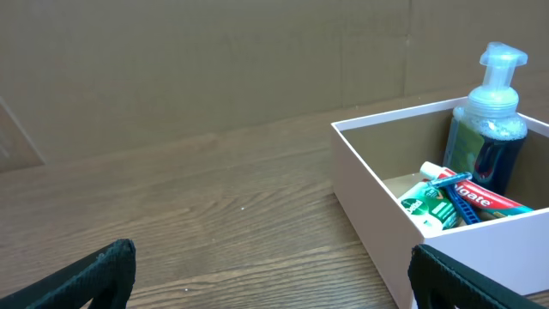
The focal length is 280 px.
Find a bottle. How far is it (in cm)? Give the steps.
Position in the image: (489, 130)
Endpoints: (471, 172), (517, 50)
Apparent size = sqrt((517 - 471)^2 + (172 - 50)^2) = 130 px
Real size ≈ 12.7 cm
Depth = focal length * real size / apparent size = 280 * 12.7 / 130 = 27.4 cm
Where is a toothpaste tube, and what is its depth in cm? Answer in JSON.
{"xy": [494, 204], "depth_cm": 27.6}
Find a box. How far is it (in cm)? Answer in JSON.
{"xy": [383, 142], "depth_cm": 35.1}
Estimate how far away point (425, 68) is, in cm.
61.8
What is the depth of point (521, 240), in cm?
18.7
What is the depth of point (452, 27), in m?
0.582
